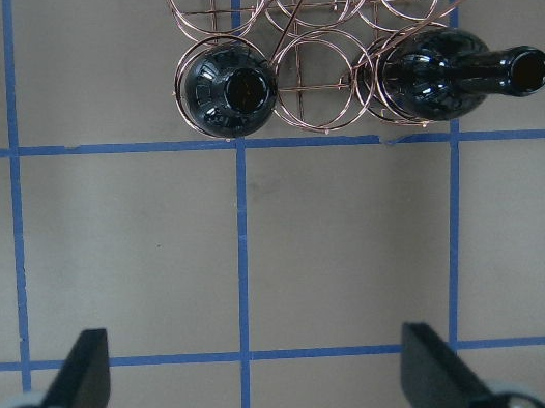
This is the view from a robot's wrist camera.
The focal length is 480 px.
Going 0.2 meters along the direction the fingers point: short of the bottle at (230, 87) still? Reply YES or NO.

NO

Which way, and how far, should the hand shift sideways to be centered on the bottle at (230, 87)?

left 0.004 meters

wrist view, how much up or down to line the jaws with the bottle at (230, 87)?

up 0.089 meters

